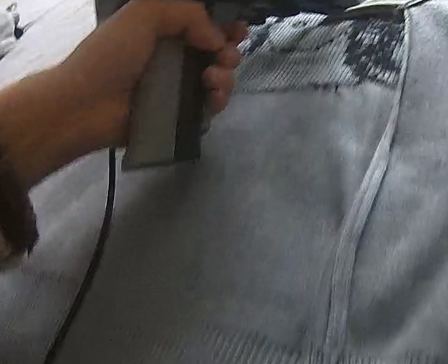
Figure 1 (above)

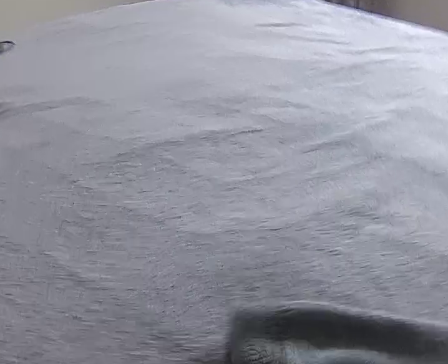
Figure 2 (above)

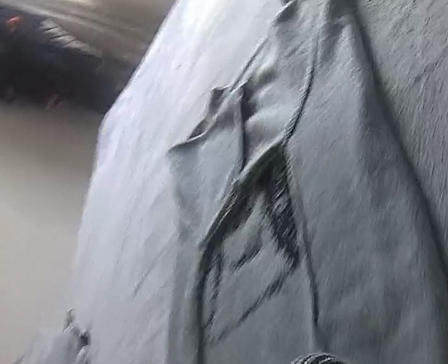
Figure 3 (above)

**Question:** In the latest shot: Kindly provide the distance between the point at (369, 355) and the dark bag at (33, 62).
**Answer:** around 259.1 centimetres

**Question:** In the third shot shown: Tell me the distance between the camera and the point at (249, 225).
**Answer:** around 36.8 centimetres

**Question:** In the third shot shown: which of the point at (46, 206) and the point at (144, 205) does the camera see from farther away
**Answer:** the point at (46, 206)

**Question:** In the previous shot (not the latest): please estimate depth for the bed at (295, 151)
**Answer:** around 32.9 centimetres

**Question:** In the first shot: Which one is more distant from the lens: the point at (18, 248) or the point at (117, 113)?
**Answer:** the point at (117, 113)

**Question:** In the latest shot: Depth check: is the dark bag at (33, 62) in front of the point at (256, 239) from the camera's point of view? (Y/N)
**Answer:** N

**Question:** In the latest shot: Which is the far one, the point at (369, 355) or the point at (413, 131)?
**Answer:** the point at (413, 131)

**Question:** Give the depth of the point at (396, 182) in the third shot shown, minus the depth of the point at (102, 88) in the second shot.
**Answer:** -24.4 centimetres

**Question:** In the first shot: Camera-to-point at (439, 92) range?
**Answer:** around 24.2 centimetres

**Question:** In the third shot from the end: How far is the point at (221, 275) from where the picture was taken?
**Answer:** around 21.8 centimetres

